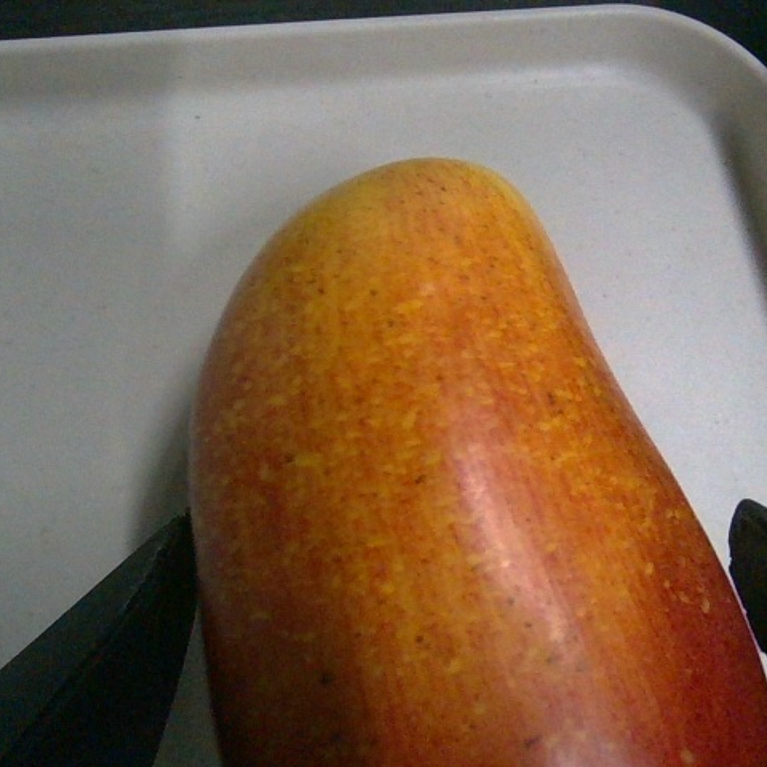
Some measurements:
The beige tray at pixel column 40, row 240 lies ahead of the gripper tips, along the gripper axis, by 4.6cm.
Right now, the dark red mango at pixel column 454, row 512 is 4.0cm from the gripper tips.
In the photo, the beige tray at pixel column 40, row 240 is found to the left of the gripper.
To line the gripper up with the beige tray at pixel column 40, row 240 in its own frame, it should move 7.9cm to the left and 3.4cm up.
